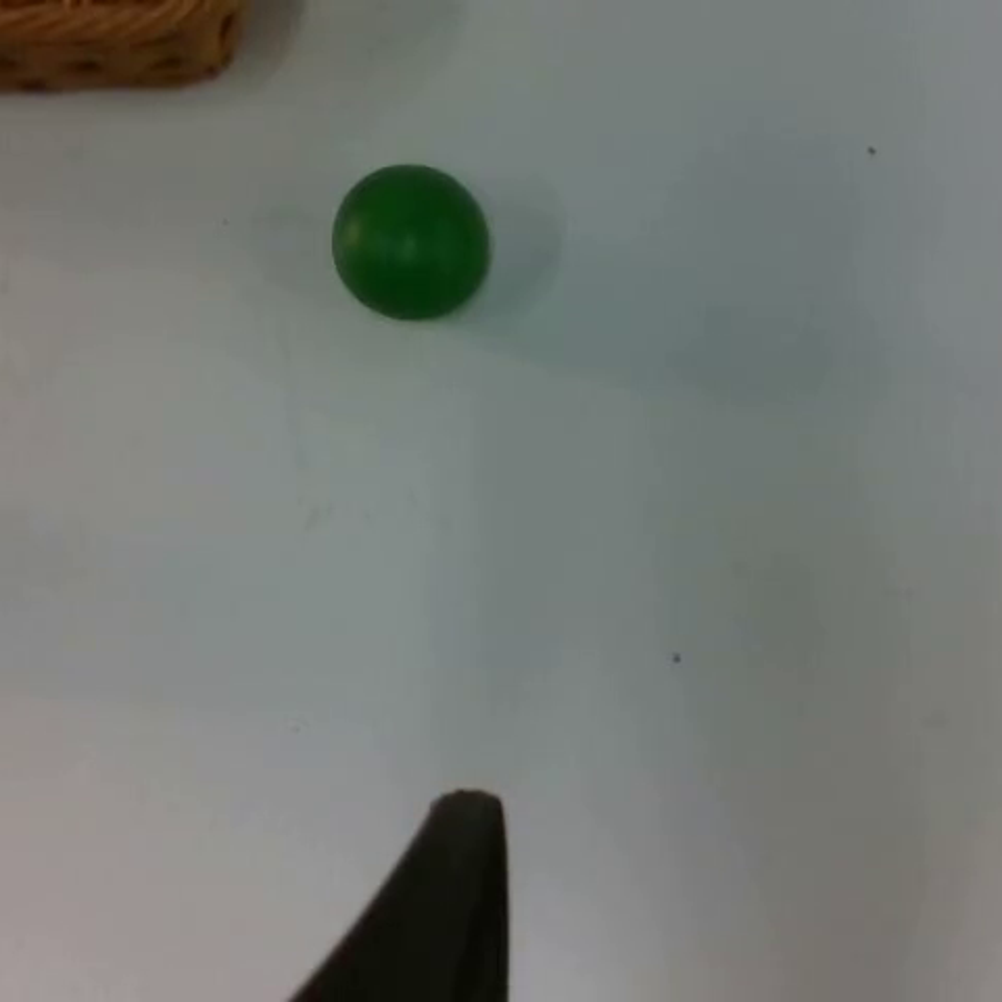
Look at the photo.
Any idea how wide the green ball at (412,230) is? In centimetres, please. 4.4 centimeters
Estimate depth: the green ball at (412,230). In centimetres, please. 35.4 centimeters
